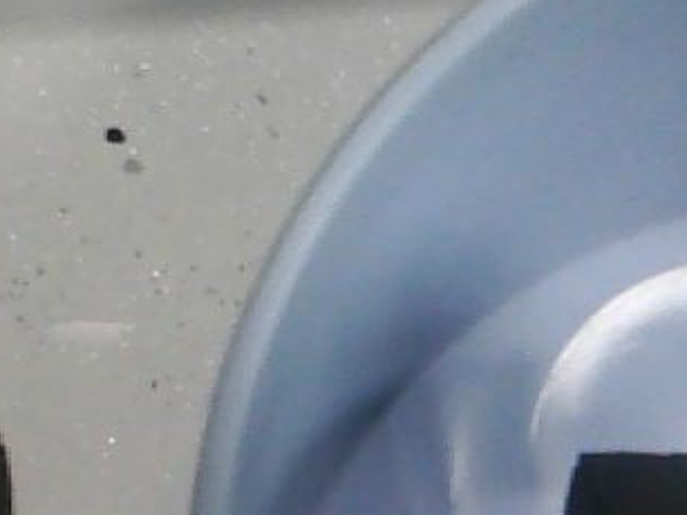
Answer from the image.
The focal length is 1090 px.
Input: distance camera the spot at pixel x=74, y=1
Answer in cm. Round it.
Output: 15 cm
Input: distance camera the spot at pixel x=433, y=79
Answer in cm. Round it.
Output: 10 cm
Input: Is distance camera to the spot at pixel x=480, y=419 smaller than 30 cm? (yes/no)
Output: yes
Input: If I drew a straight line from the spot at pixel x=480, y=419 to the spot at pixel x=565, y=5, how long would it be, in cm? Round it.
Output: 6 cm
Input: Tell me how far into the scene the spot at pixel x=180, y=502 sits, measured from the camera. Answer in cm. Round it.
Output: 15 cm
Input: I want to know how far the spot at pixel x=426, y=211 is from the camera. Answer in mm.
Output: 119 mm
